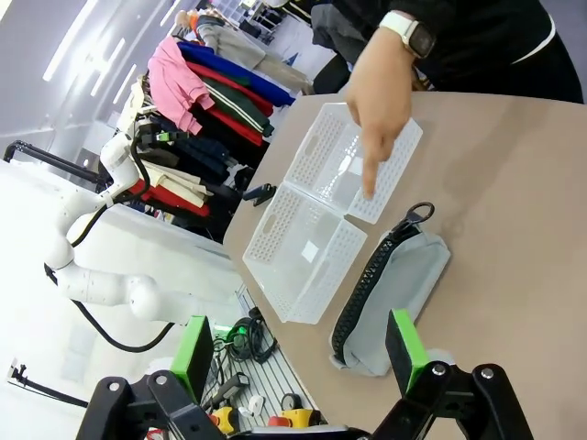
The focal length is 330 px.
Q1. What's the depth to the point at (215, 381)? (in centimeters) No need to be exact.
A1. 108 cm.

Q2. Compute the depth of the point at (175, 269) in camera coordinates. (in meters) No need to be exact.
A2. 2.08 m.

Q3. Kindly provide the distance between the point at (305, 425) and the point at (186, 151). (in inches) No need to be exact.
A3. 70 in.

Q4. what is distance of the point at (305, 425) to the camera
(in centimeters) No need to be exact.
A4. 63 cm.

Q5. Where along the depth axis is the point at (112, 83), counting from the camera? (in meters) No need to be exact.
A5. 3.63 m.

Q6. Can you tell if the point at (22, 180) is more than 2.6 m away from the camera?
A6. No.

